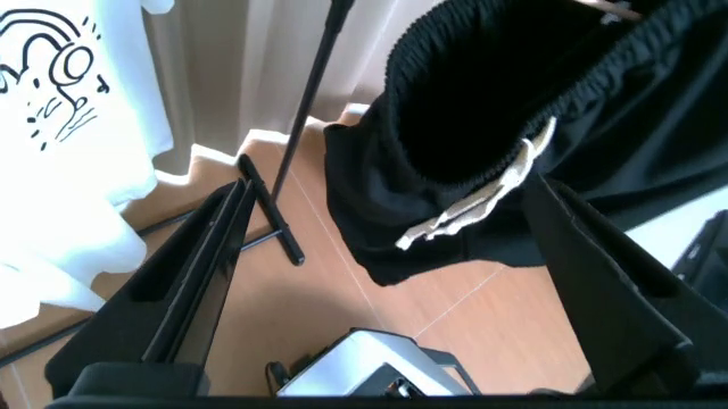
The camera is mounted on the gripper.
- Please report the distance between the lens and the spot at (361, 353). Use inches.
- 34.9 in
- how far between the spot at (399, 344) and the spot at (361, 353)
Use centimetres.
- 10.6 cm
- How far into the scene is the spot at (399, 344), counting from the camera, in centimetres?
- 92.8 cm
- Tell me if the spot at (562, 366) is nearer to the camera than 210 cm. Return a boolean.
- true
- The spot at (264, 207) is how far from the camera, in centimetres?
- 123.4 cm
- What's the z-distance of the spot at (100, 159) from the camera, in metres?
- 0.585 m
